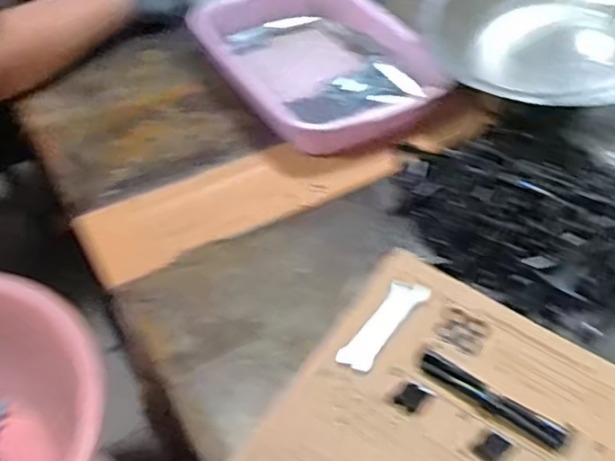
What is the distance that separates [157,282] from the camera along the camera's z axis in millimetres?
604

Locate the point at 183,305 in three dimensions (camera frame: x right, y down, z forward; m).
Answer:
(-0.116, 0.070, 0.603)

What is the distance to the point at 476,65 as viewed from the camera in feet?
2.858

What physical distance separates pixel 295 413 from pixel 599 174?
40.6 cm

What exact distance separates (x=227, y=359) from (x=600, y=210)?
396 millimetres

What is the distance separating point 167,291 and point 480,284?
0.985ft

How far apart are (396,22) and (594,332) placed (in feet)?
1.895

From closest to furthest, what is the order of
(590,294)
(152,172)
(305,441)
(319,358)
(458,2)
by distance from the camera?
1. (305,441)
2. (319,358)
3. (590,294)
4. (152,172)
5. (458,2)

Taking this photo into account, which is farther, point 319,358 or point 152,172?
point 152,172

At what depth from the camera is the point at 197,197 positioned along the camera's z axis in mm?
724

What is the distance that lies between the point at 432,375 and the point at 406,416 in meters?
0.044

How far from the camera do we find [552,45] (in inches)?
33.72

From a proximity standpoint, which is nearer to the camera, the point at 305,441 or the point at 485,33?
the point at 305,441

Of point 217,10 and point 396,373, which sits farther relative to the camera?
point 217,10

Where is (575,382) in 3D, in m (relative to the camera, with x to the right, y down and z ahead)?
(0.227, 0.128, 0.534)

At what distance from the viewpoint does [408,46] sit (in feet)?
2.790

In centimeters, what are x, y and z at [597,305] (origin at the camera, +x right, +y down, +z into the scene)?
(27.6, 7.1, 60.0)

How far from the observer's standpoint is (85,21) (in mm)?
878

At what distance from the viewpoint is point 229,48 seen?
2.765 feet

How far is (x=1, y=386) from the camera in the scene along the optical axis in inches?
29.90

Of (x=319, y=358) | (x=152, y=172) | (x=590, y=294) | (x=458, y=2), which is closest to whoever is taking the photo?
(x=319, y=358)

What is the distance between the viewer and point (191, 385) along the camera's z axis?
54.0 centimetres

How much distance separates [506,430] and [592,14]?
1.954 ft
